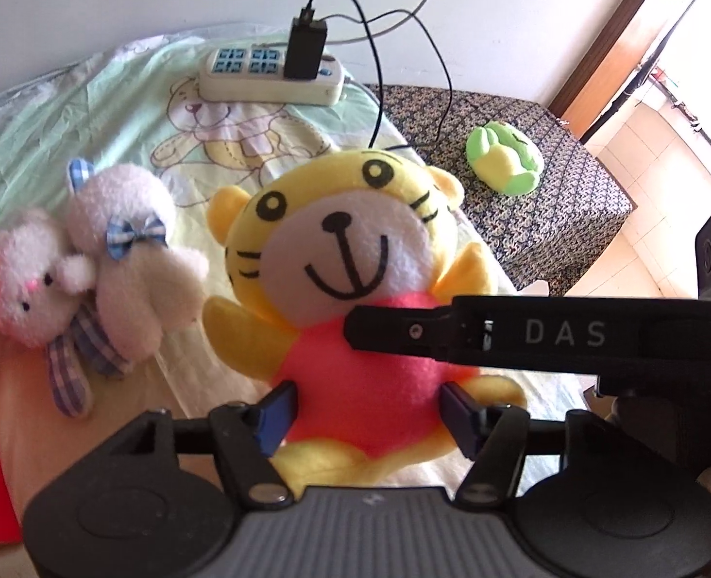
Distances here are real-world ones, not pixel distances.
**Question:** Can you estimate how far the point at (x=580, y=259) is from the point at (x=463, y=276)? Tell me briefly.
**Answer:** I'd say 0.968 m.

**Question:** If you measured straight from the point at (x=142, y=206) to the point at (x=506, y=226) with a ruler, what would you get? Tell me briefly.
**Answer:** 0.540 m

**Question:** The point at (x=296, y=44) closer than the point at (x=506, y=226)? Answer yes or no.
**Answer:** Yes

**Question:** I want to know how far the point at (x=463, y=276) is from the camera. Tell me briefly.
**Answer:** 0.157 m.

**Question:** Quick one: depth of the point at (x=142, y=206)? Tell me briefly.
**Answer:** About 0.189 m from the camera.

**Question:** How far is the point at (x=580, y=259) from where the picture was taken? Tell me briefly.
**Answer:** Somewhere near 0.907 m.

**Question:** Which sits in front relative to the camera, the point at (x=206, y=170) or the point at (x=554, y=227)? Tell me briefly.
**Answer:** The point at (x=206, y=170) is in front.

